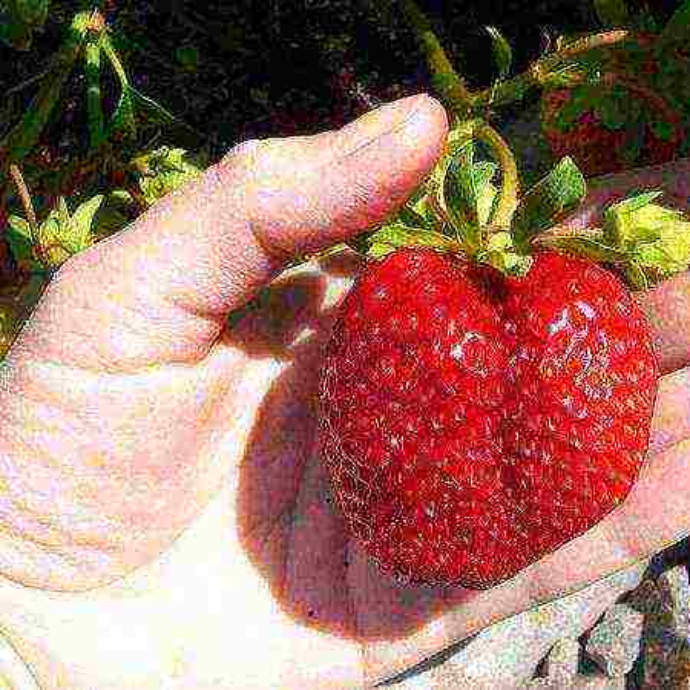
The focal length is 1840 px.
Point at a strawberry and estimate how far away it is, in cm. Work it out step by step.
Location: (489, 373)
Edge pixels: (416, 580), (568, 161)
Span in the image = sqrt((568 - 416)^2 + (580 - 161)^2) = 446 px
True span ≈ 7.6 cm
Distance from the camera = focal length * true span / span in the image = 1840 * 7.6 / 446 = 31.4 cm
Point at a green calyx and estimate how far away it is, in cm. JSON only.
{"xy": [529, 218], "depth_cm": 31.6}
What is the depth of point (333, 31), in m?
0.442
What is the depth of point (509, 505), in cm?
31.9
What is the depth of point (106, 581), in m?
0.355
